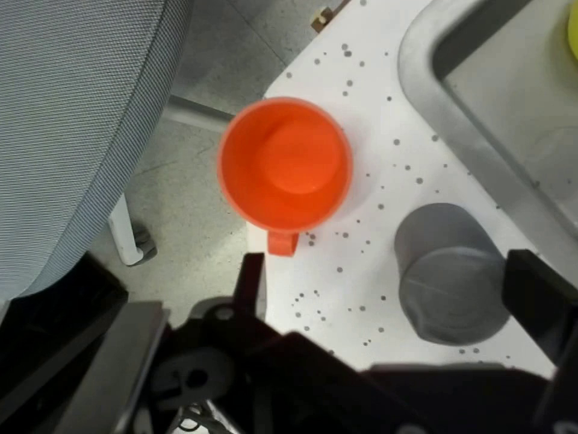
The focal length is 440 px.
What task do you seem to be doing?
I seem to be reaching over a speckled white surface with a cup and other items on it, perhaps to pick something up, though the exact task isn't clear.
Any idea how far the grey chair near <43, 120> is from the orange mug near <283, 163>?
Approximately 24.0 cm.
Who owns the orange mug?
I can't tell from the photo who owns it.
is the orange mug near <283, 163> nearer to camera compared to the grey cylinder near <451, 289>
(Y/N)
N
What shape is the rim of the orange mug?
The rim of the orange mug is round.
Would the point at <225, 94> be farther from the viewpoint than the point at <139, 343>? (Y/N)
Y
